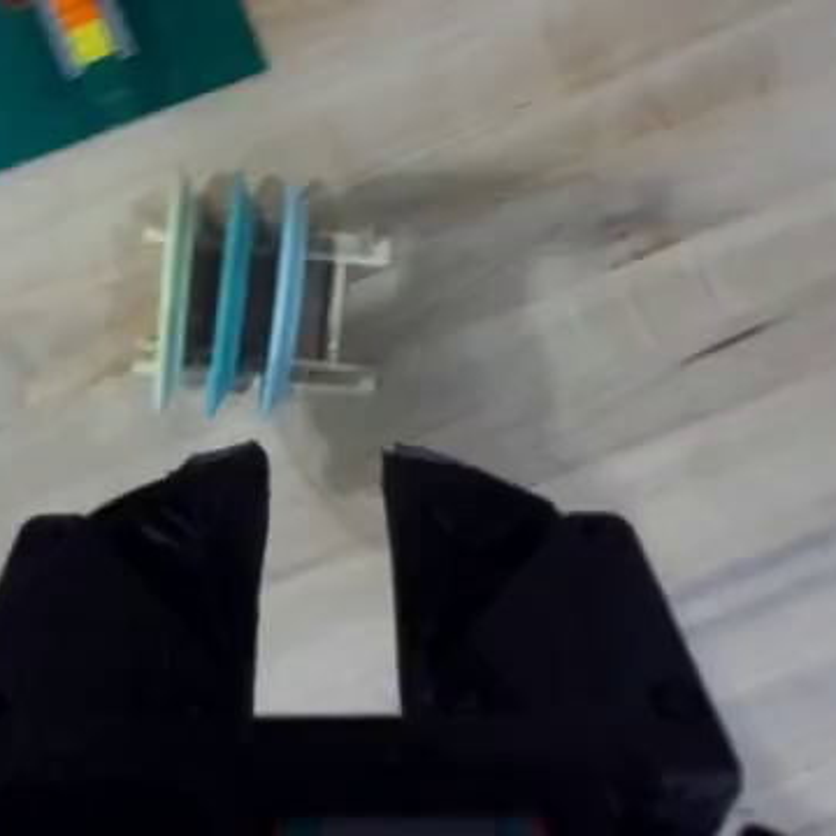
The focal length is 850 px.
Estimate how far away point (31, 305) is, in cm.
45.4
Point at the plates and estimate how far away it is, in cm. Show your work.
Location: (235, 293)
Endpoints: (219, 405), (246, 182)
Apparent size = √((246 - 219)² + (405 - 182)²) = 225 px
True size ≈ 9.5 cm
Depth = focal length × true size / apparent size = 850 × 9.5 / 225 = 35.9 cm
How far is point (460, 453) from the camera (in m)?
0.453
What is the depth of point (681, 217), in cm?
44.1
